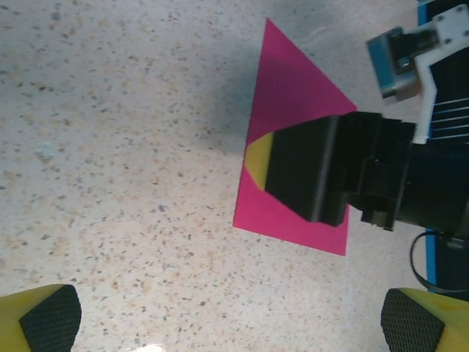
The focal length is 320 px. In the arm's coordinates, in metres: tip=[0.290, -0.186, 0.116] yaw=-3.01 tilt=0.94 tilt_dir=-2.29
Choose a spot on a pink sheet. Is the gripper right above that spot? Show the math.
Pink sheet: pixel (294, 92)
Where the gripper would land: (87, 262)
Offset right in the picture ≈ 0.190 m
Offset up in the picture ≈ 0.143 m
Picture right, in the arm's axes = (cos(yaw), sin(yaw)) = (cos(-3.01), sin(-3.01)) = (-0.991, -0.131)
Picture up, in the arm's axes = (-sin(yaw), cos(yaw)) = (0.131, -0.991)
Move = offset right × picture right + offset up × picture up = 0.190 × (-0.991, -0.131) + 0.143 × (0.131, -0.991) = (-0.170, -0.167) m
New position = tip + move = (0.290, -0.186) + (-0.170, -0.167) = (0.120, -0.353) m
Distance to move = √((-0.170)² + (-0.167)²) = 0.238 m
Lined up (within 0.02 m)? 0.238 ≥ 0.02, so no
